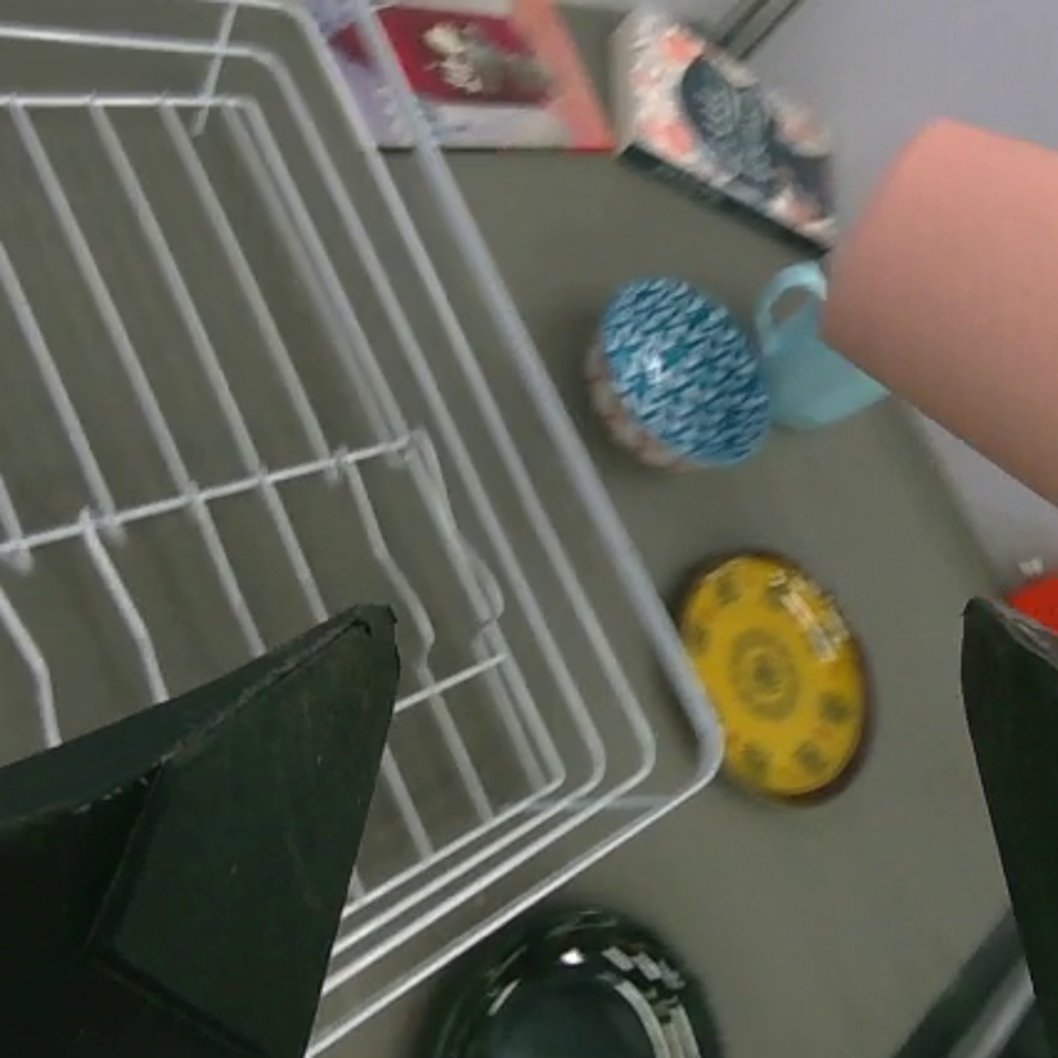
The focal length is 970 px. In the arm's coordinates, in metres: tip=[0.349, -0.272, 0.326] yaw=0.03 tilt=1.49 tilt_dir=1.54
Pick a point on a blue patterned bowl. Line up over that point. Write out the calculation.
Blue patterned bowl: pixel (679, 371)
Going straight down, the gripper lands at: (167, 919)
Gap right in the image ≈ 0.177 m
Gap up in the image ≈ 0.308 m
Image right, in the arm's axes = (cos(yaw), sin(yaw)) = (cos(0.03), sin(0.03)) = (1.000, 0.030)
Image up, in the arm's axes = (-sin(yaw), cos(yaw)) = (-0.030, 1.000)
Move = gap right * image right + gap up * image up = 0.177 * (1.000, 0.030) + 0.308 * (-0.030, 1.000) = (0.168, 0.313) m
Target = tip + move = (0.349, -0.272) + (0.168, 0.313) = (0.517, 0.041) m
Length of the move = sqrt(0.168^2 + 0.313^2) = 0.355 m
Lined up before the move (within 0.02 m)? 0.355 >= 0.02, so no
